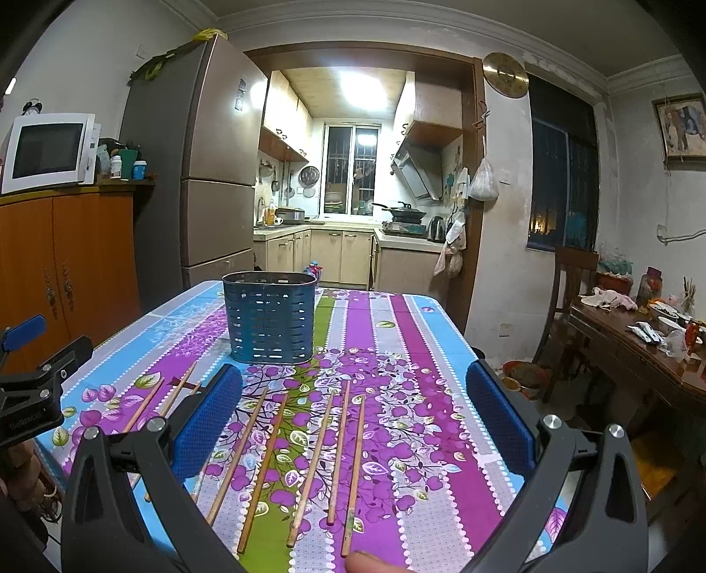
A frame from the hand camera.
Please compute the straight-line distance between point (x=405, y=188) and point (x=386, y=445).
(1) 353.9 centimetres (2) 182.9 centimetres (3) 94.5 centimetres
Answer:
(1) 353.9 centimetres
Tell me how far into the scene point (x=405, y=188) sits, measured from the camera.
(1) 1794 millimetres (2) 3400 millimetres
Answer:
(2) 3400 millimetres
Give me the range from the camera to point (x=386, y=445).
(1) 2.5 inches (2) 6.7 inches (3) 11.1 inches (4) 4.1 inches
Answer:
(3) 11.1 inches
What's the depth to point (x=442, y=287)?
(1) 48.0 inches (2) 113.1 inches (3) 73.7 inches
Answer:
(3) 73.7 inches
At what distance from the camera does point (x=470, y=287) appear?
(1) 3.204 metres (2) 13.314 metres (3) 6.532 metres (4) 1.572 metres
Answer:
(4) 1.572 metres
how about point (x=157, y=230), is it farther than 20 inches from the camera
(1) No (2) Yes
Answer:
(2) Yes
